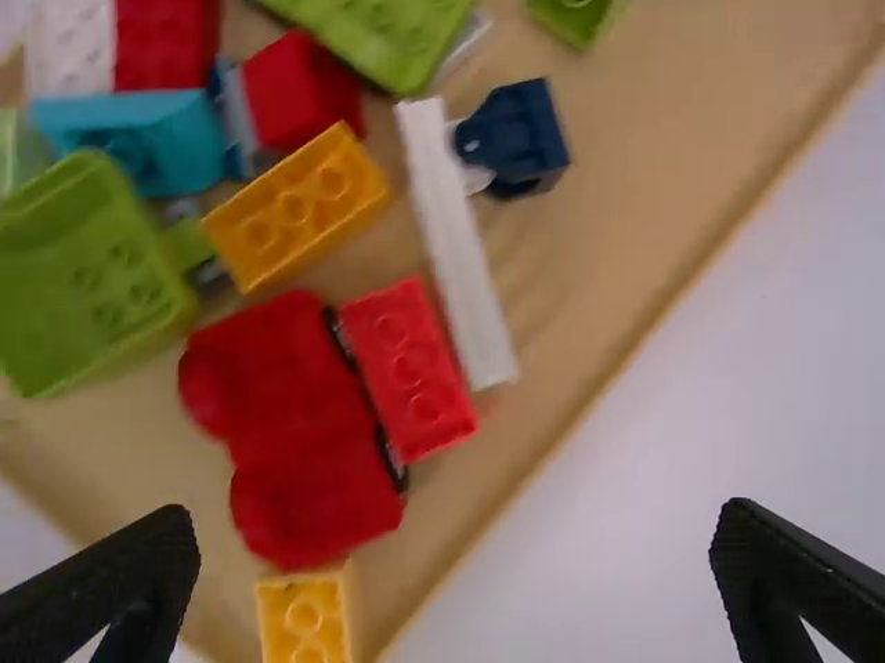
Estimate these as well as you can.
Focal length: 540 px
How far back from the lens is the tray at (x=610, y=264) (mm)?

211mm

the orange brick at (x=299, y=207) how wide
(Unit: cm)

3.4cm

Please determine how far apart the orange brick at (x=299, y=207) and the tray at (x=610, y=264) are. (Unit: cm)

12.0cm

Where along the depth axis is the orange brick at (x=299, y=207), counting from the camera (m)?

0.194m

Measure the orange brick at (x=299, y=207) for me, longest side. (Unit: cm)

6.5cm

